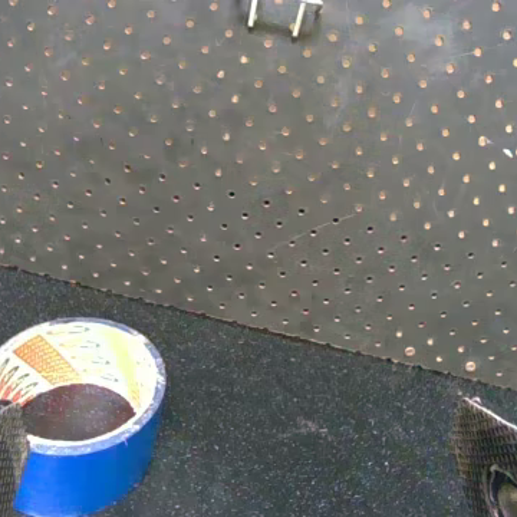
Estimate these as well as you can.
<question>How far does the TCP still need to travel forward to reach the level of the tape roll at pixel (73, 410)? No need to be exact.</question>
<answer>127 millimetres</answer>
<question>Please state the horizontal and vertical adjustment that aligns the gripper's axis with the tape roll at pixel (73, 410). No need to be exact.</question>
<answer>101 millimetres left, 134 millimetres down</answer>
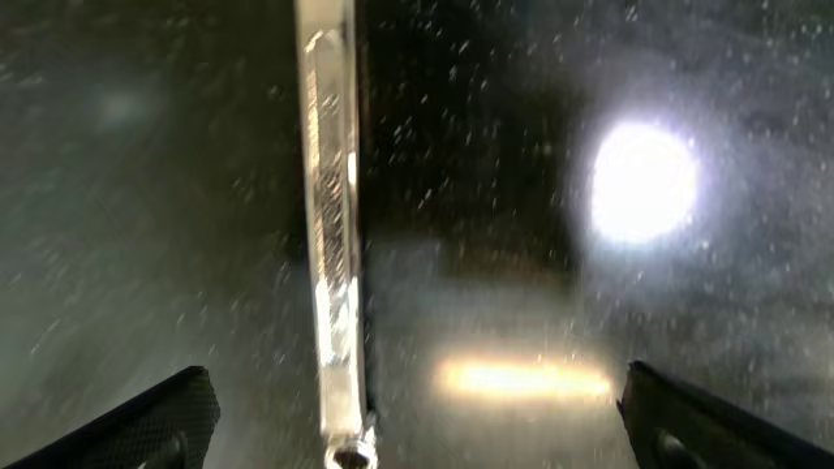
<question>How far does the TCP still need to travel forward to reach the level of the silver wrench at pixel (331, 235)? No need to be exact.</question>
<answer>28 millimetres</answer>
<question>Please state the horizontal and vertical adjustment that aligns the gripper's axis with the silver wrench at pixel (331, 235). No need to be exact.</question>
<answer>22 millimetres left, 25 millimetres up</answer>
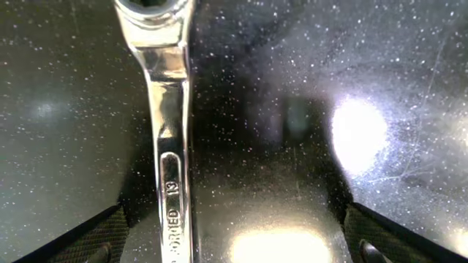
<question>Please state the horizontal and vertical adjustment that aligns the gripper's axis with the polished steel wrench at pixel (172, 146). No need to be exact.</question>
<answer>20 millimetres left, 33 millimetres up</answer>
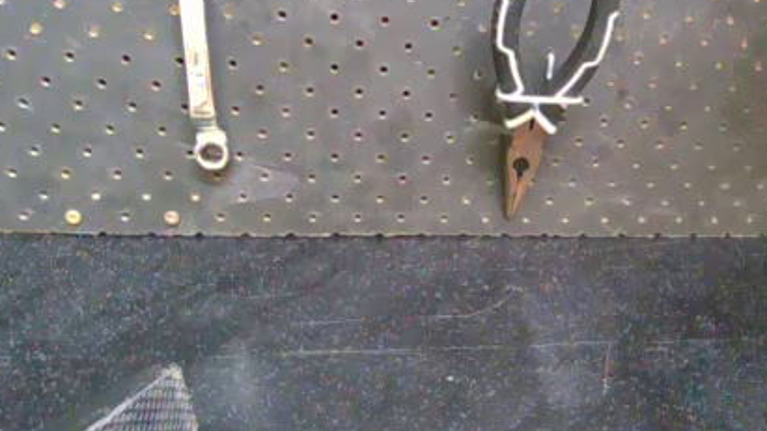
<question>Please state the horizontal and vertical adjustment that aligns the gripper's axis with the wrench at pixel (189, 6). No need to be exact.</question>
<answer>151 millimetres left, 16 millimetres up</answer>
